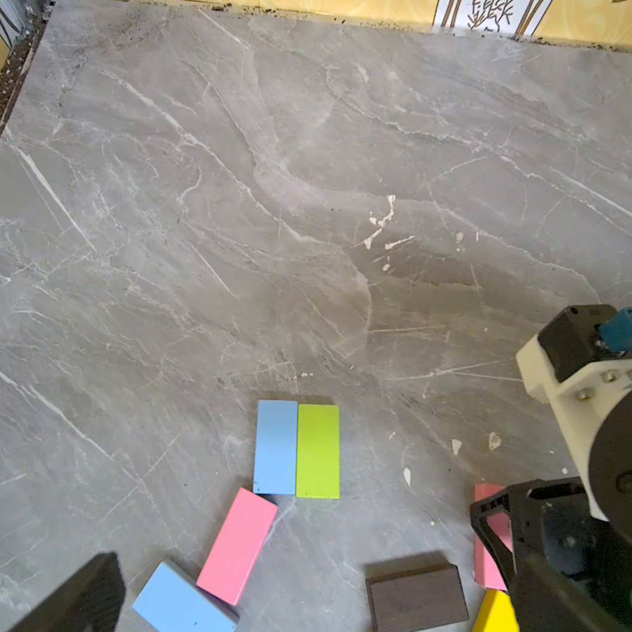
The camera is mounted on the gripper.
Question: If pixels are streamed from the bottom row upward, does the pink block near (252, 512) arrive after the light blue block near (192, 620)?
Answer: yes

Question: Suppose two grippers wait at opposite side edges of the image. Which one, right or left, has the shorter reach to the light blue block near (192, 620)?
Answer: left

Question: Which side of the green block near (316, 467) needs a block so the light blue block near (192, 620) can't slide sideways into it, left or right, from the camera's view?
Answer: left

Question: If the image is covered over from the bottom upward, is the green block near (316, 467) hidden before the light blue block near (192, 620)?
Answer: no

